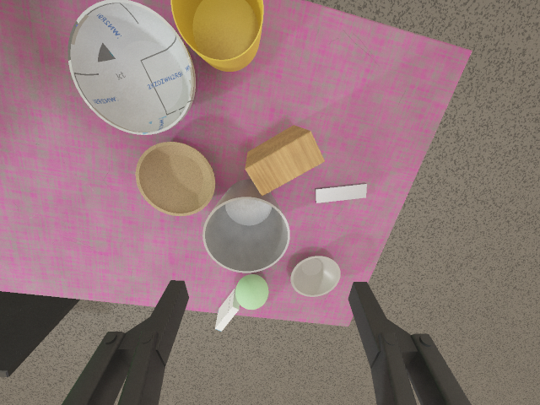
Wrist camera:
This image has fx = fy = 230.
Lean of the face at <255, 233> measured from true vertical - 7°
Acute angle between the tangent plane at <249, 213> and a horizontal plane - 0°
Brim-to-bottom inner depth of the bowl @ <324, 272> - 2.7 cm
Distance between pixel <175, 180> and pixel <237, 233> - 11.8 cm
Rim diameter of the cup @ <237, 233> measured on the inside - 9.3 cm
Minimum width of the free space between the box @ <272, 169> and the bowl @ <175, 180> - 5.1 cm
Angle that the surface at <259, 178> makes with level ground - 0°
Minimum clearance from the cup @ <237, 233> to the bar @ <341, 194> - 6.6 cm
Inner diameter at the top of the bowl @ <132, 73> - 12.0 cm
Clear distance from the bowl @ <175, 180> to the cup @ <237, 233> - 1.3 cm
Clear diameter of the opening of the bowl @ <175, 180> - 9.6 cm
